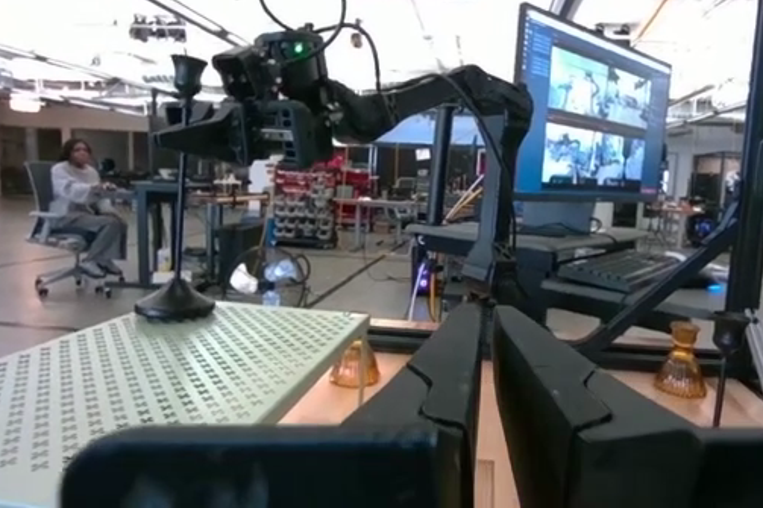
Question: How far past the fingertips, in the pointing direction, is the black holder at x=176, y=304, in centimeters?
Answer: approx. 31.8 centimeters

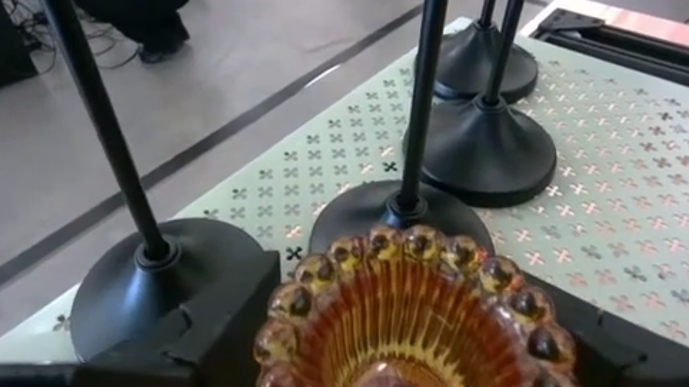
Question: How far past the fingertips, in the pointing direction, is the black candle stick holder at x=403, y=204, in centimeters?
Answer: approx. 4.7 centimeters

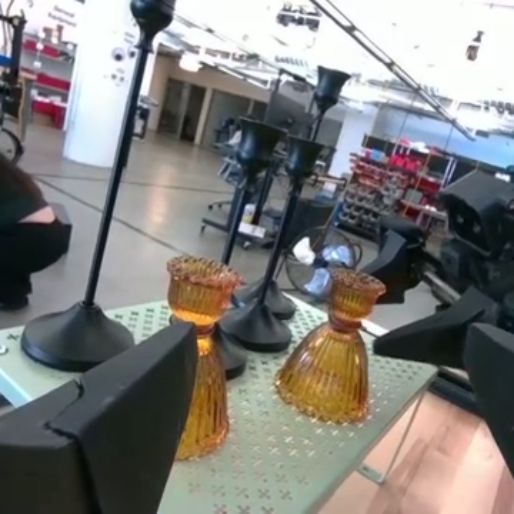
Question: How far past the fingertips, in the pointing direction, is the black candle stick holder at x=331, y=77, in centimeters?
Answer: approx. 33.9 centimeters

